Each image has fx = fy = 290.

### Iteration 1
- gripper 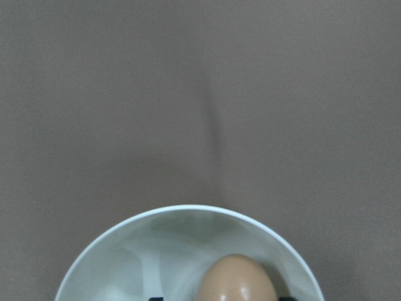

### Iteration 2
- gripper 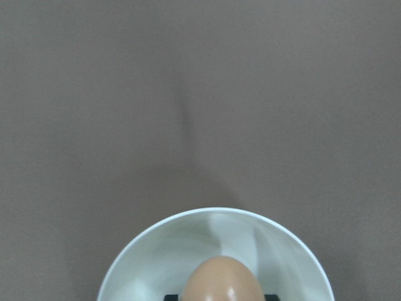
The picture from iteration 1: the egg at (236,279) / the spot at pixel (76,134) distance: 4.6 inches
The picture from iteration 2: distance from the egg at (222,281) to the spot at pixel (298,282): 2.0 inches
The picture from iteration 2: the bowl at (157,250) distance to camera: 7.1 inches
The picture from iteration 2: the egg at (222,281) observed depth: 5.5 inches
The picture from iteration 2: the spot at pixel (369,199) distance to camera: 7.6 inches
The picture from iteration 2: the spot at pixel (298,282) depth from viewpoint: 6.4 inches
